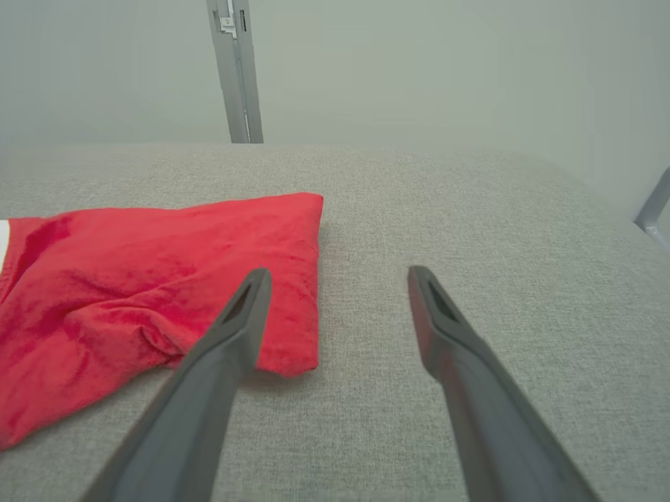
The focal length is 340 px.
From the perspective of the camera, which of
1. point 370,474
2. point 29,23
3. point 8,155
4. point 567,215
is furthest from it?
point 29,23

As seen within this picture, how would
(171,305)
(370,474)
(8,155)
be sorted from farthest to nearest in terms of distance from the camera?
(8,155) > (171,305) > (370,474)

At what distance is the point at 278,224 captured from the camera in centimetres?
22.9

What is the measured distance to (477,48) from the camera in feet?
2.178

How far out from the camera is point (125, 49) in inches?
26.13

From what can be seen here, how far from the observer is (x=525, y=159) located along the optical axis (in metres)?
0.445

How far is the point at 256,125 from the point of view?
761 millimetres

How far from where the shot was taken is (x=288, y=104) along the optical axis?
0.734 m

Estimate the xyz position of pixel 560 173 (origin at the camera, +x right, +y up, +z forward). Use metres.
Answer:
(0.270, 0.092, 0.413)

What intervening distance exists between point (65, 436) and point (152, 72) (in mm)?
738

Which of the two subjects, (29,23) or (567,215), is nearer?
(567,215)

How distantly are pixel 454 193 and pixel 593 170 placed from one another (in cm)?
67.8

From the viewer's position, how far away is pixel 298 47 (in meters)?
0.669

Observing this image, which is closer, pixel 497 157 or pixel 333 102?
pixel 497 157

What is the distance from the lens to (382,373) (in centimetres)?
19.3

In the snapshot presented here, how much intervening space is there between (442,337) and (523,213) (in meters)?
0.292

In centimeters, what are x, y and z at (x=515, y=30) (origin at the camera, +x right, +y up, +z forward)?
(34.1, 41.7, 64.3)

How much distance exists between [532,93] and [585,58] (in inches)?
4.25

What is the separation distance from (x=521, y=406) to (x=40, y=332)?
9.17 inches

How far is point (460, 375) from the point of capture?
0.073 m

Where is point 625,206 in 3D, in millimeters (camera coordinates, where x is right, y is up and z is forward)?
(725, 112, 857)

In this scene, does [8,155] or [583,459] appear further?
[8,155]

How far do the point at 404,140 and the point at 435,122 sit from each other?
0.075 m
